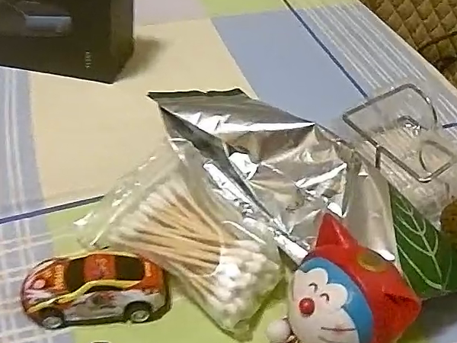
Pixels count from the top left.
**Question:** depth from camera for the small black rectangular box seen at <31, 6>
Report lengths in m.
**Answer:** 0.319 metres or so.

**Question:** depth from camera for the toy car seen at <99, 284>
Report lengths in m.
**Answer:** 0.224 metres or so.

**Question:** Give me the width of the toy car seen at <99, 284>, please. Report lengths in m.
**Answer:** Close to 0.028 metres.

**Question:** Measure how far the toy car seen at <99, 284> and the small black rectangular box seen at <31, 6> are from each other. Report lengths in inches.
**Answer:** Around 8.0 inches.

